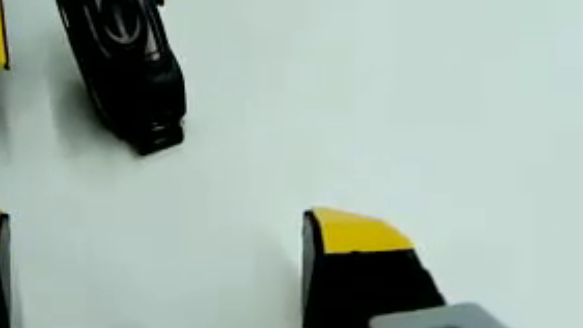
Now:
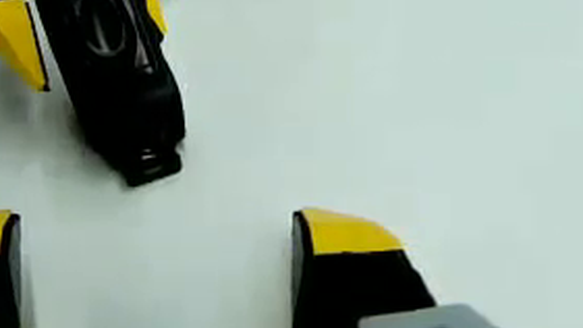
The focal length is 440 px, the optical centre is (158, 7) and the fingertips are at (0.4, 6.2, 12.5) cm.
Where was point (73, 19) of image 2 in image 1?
[94, 11]
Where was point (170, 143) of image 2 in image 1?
[175, 120]
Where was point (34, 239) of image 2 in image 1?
[24, 237]
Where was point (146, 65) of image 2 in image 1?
[154, 52]
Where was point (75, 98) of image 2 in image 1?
[90, 82]
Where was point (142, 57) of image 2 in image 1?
[151, 45]
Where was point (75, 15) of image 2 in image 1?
[96, 8]
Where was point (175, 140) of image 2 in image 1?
[179, 117]
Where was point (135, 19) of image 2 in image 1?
[147, 12]
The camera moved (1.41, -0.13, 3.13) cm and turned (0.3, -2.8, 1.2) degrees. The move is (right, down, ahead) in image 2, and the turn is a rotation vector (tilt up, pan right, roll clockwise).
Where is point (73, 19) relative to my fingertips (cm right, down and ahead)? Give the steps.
In image 1: (94, 11)
Lens distortion: small
Without the rotation = (94, 11) rotated by (-0.3, 2.8, -1.2) degrees = (116, 14)
Parallax in x = 116 - 73 = 43 px
Pixels from centre = 116 - 158 = -42 px
Depth = (focal length · move right - pixels from centre · move ahead) / parallax = (440 · 1.41 - (-42) · 3.13) / 43 = (620.4 - (-131.46)) / 43 = 751.86 / 43 = 17.5 cm
Right of the camera = (x - centre x) · depth / focal length = (73 - 158) · 17.5 / 440 = -3.4 cm
Down from the camera = (y - centre y) · depth / focal length = (19 - 7) · 17.5 / 440 = 0.5 cm
From the fingertips = (right, down, depth) - fingertips = (-3.4, 0.5, 17.5) - (0.4, 6.2, 12.5) = (-3.8, -5.7, 5.0) cm
Would closing now pinch that exact spot? no
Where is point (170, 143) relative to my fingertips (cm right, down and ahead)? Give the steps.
In image 1: (175, 120)
Lens distortion: small
Without the rotation = (175, 120) rotated by (-0.3, 2.8, -1.2) degrees = (199, 122)
Parallax in x = 199 - 170 = 29 px
Pixels from centre = 199 - 158 = 41 px
Depth = (focal length · move right - pixels from centre · move ahead) / parallax = (440 · 1.41 - 41 · 3.13) / 29 = (620.4 - 128.33) / 29 = 492.07 / 29 = 17.0 cm
Right of the camera = (x - centre x) · depth / focal length = (170 - 158) · 17.0 / 440 = 0.5 cm
Down from the camera = (y - centre y) · depth / focal length = (143 - 7) · 17.0 / 440 = 5.3 cm
From the fingertips = (right, down, depth) - fingertips = (0.5, 5.3, 17.0) - (0.4, 6.2, 12.5) = (0.1, -0.9, 4.5) cm
Would closing now pinch that exact spot? no
